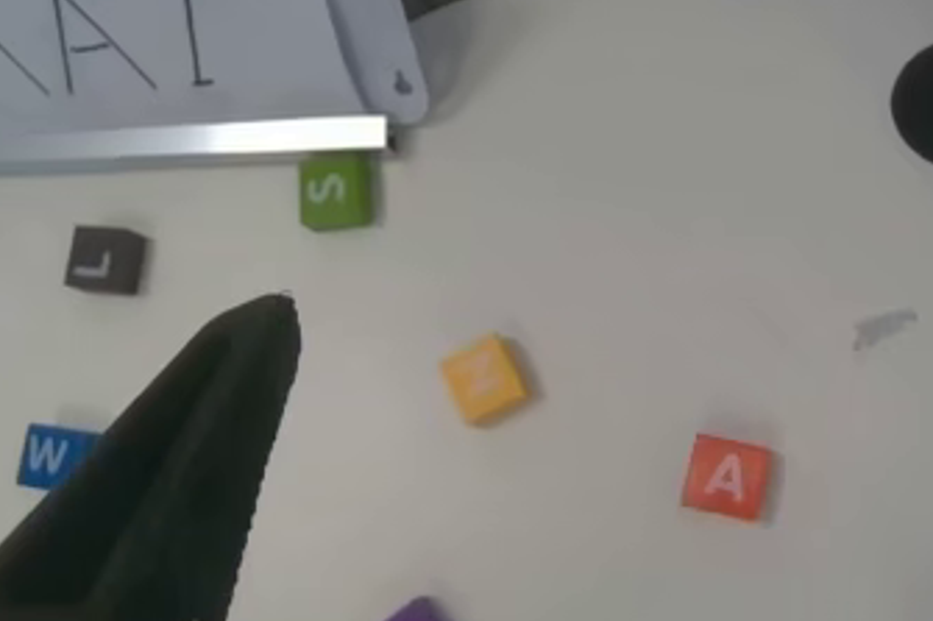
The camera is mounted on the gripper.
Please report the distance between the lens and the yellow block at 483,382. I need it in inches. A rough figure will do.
about 15 in
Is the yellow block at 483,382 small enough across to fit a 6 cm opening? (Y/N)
Y
